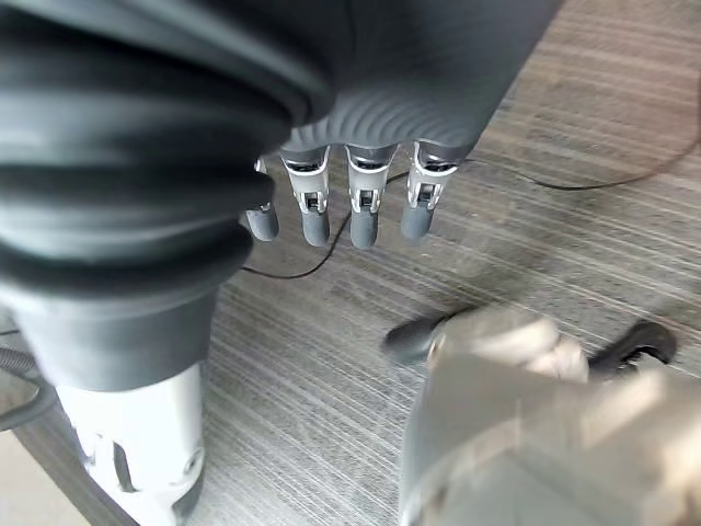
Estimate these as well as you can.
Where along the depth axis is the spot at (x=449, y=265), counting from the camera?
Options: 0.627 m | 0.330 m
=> 0.627 m
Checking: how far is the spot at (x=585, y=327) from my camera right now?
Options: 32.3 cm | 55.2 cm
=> 55.2 cm
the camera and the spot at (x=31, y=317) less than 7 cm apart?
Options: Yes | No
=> Yes
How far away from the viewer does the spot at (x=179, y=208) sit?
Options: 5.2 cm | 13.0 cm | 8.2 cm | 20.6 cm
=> 5.2 cm
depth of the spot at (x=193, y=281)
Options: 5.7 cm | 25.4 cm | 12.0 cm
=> 5.7 cm
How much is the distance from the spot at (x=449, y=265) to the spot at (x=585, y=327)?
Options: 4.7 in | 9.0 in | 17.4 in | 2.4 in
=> 9.0 in
